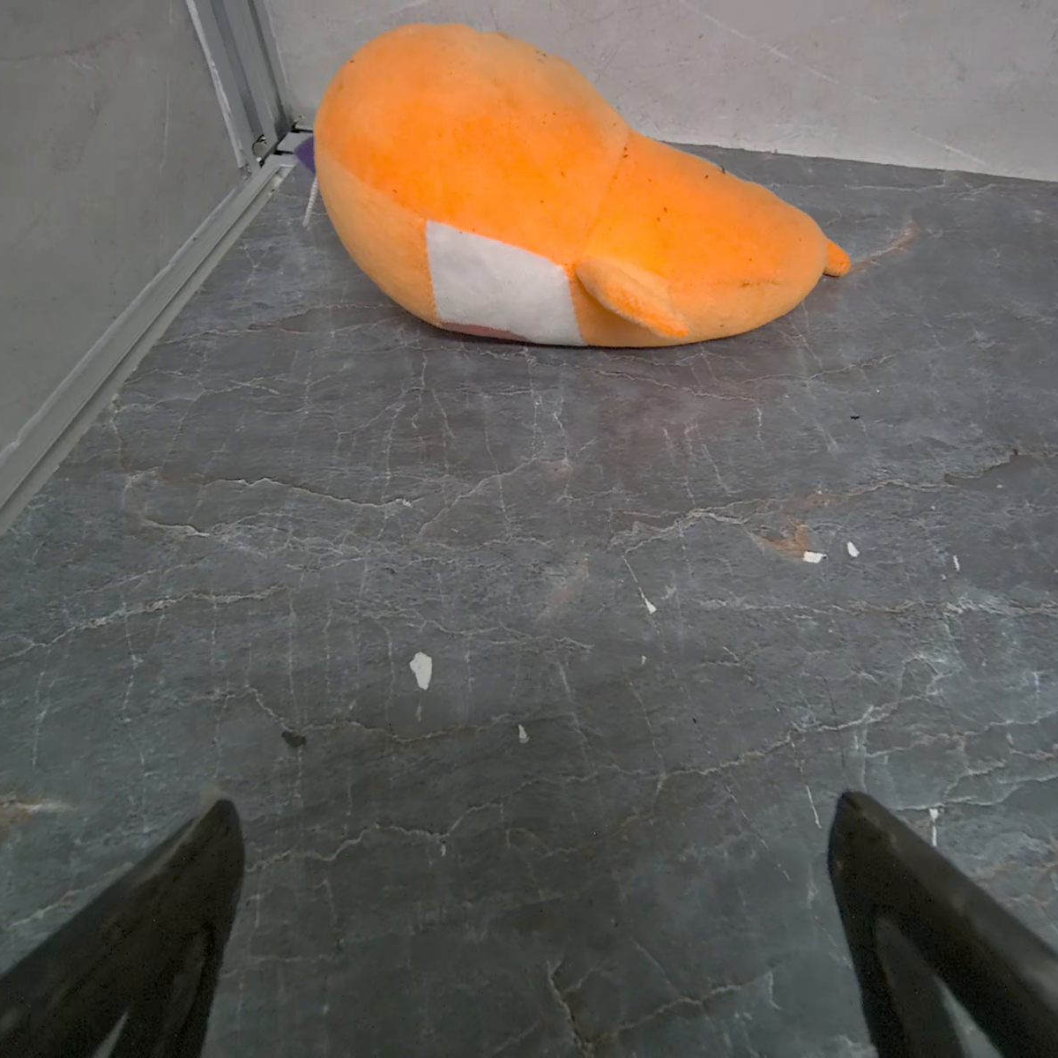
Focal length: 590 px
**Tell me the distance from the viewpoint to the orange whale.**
I'd say 7.6 inches.

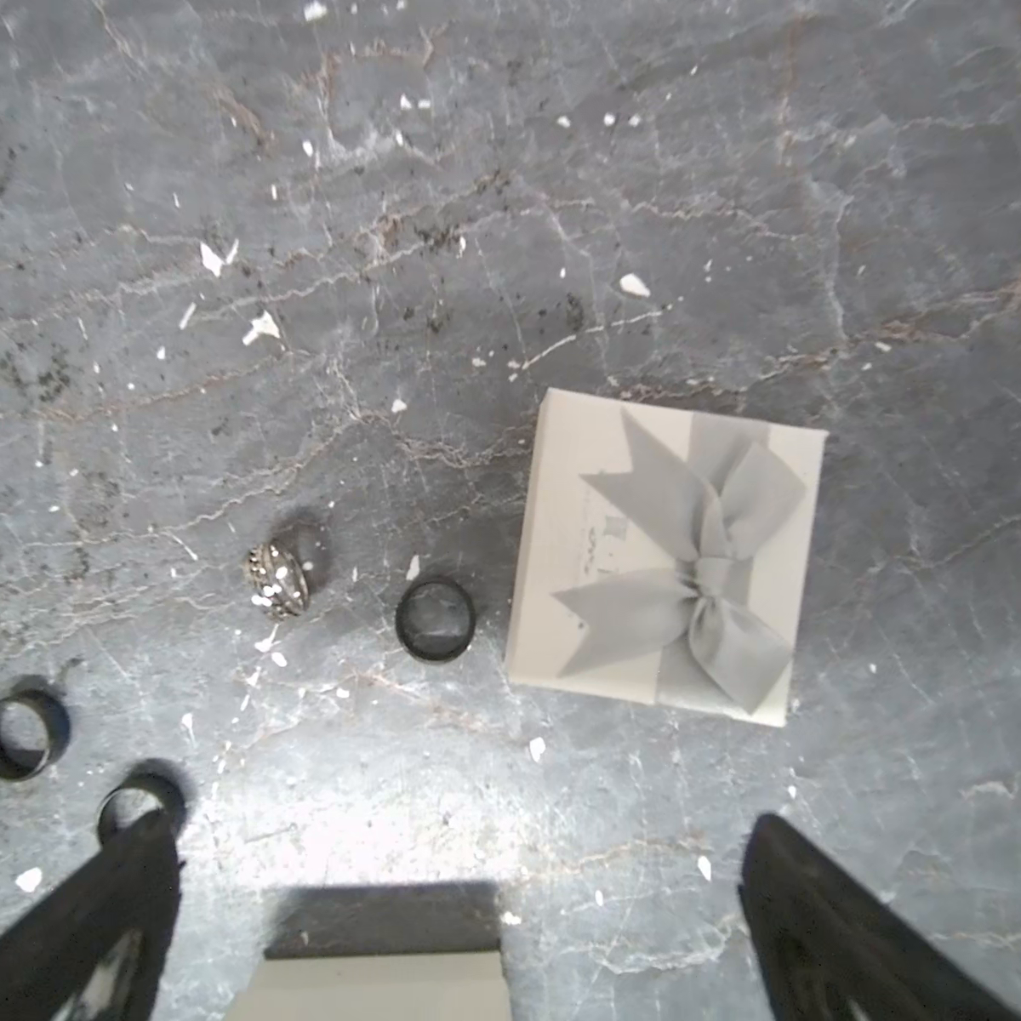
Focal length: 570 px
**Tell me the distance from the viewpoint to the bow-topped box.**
I'd say 6.0 inches.

